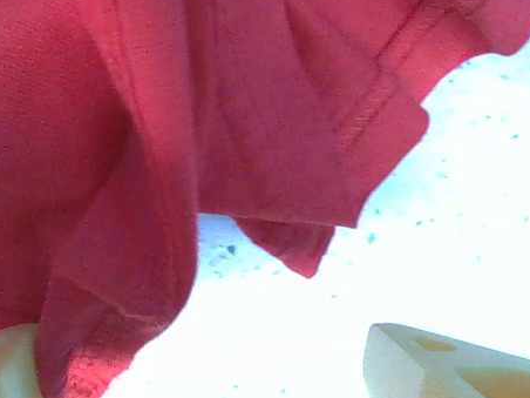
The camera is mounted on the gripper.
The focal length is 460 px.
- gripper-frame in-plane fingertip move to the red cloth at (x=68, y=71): 2.8 cm to the left, then 5.0 cm up
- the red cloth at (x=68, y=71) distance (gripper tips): 6.2 cm
